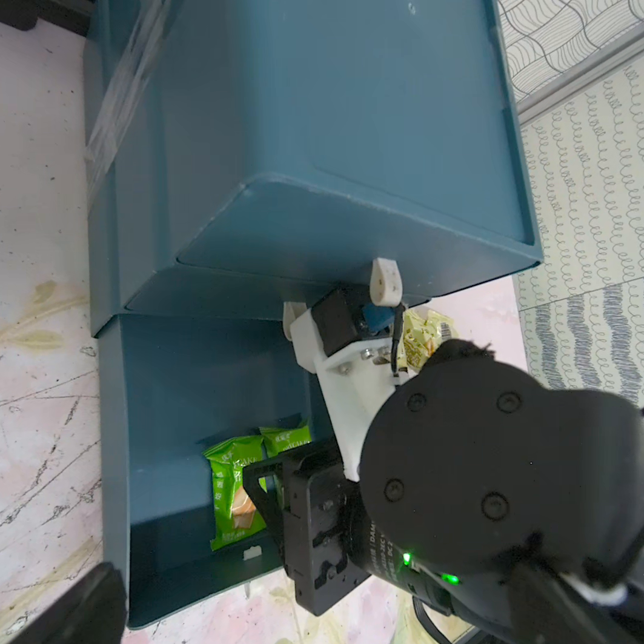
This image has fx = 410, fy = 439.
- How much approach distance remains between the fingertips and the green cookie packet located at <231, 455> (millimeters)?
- 181 mm
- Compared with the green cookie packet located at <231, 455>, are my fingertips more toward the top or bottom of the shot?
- bottom
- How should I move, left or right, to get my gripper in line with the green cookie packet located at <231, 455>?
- left
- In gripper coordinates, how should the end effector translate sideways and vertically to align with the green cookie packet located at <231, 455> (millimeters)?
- left: 66 mm, down: 116 mm
